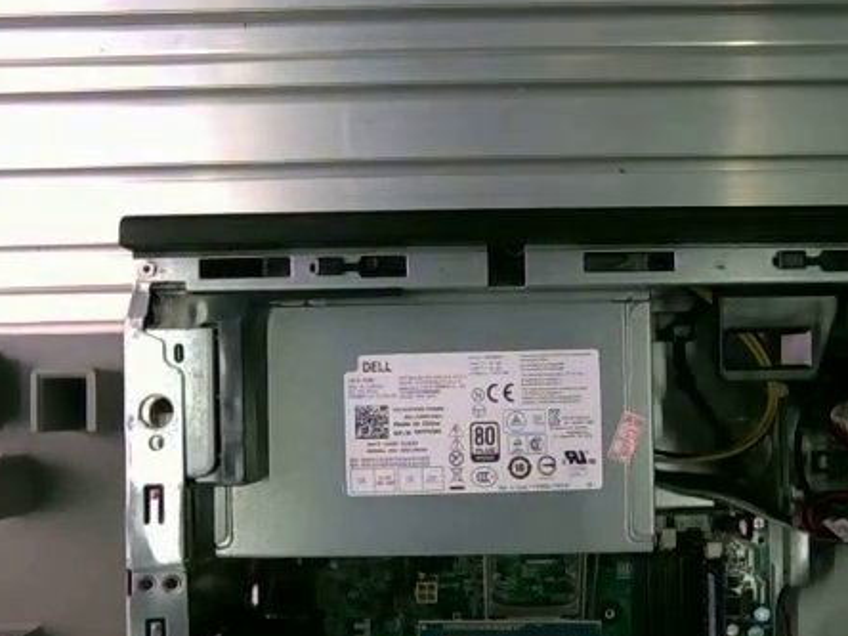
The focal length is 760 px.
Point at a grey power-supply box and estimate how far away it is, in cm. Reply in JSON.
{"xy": [444, 426], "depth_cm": 23.0}
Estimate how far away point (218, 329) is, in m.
0.22
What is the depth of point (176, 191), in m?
0.39
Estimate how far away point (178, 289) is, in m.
0.22
